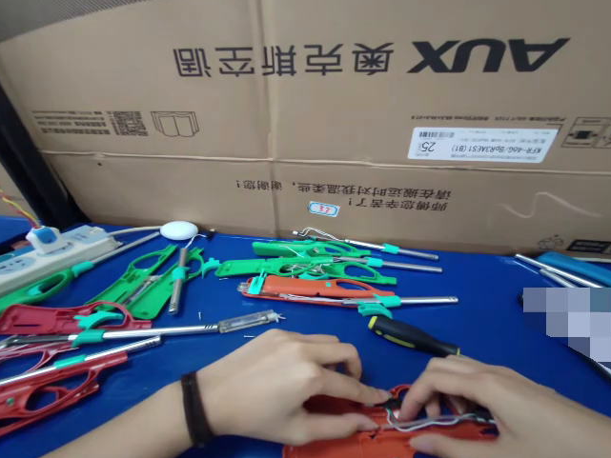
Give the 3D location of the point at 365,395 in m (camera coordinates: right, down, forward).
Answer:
(0.043, 0.157, 0.234)

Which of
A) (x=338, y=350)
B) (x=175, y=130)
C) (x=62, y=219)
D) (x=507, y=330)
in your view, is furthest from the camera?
(x=62, y=219)

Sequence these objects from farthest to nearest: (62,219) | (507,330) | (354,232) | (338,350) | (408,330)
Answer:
(62,219)
(354,232)
(507,330)
(408,330)
(338,350)

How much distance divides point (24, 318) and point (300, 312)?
0.292 metres

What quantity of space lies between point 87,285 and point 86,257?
5.1 centimetres

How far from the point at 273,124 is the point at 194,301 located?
0.292 meters

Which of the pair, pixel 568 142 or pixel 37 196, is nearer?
pixel 568 142

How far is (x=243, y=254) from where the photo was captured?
45.0 cm

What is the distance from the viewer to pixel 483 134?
325mm

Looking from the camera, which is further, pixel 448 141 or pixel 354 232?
pixel 354 232

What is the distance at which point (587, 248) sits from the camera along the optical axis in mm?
432

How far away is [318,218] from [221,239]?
0.542 ft

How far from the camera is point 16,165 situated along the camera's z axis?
44.7 cm

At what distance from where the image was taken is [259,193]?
43.7 cm

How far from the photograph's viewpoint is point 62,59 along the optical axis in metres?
0.346

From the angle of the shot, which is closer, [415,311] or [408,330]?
[408,330]

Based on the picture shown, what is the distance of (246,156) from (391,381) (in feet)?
1.173

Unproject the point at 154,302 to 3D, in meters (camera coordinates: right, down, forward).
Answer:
(-0.171, 0.109, 0.357)

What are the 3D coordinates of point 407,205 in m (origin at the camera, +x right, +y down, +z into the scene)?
(0.139, -0.044, 0.411)

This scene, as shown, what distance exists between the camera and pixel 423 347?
0.295 m

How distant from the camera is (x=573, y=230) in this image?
413mm

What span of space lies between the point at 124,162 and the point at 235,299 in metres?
0.306

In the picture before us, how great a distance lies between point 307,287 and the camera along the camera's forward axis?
1.187ft
